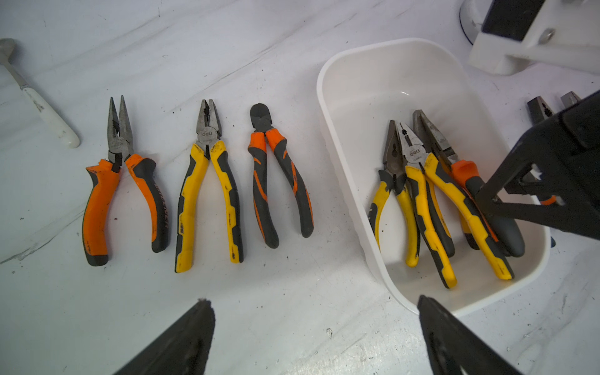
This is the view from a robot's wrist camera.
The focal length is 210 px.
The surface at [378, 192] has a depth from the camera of 24 cm.
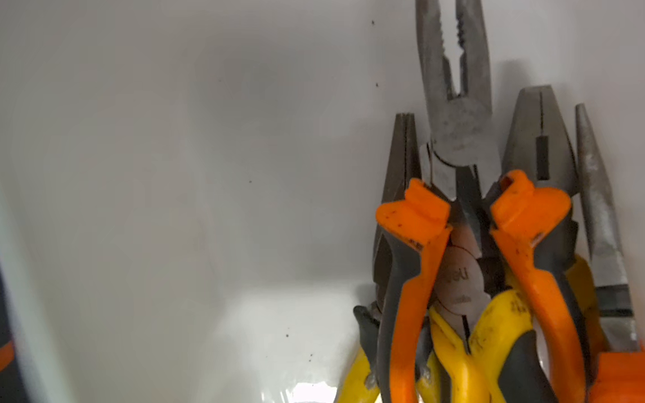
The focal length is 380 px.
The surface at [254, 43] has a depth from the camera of 13 cm.
